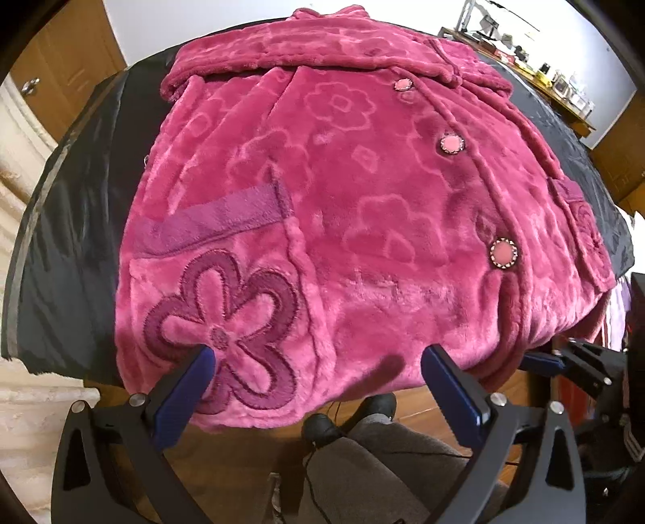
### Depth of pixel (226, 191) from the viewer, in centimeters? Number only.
15.0

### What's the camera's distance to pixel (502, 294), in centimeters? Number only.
12.3

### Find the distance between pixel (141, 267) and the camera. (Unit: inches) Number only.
5.2

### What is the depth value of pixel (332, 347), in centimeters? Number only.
11.7

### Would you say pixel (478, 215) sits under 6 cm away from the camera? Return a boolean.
False

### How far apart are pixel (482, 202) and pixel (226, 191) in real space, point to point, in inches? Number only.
6.8

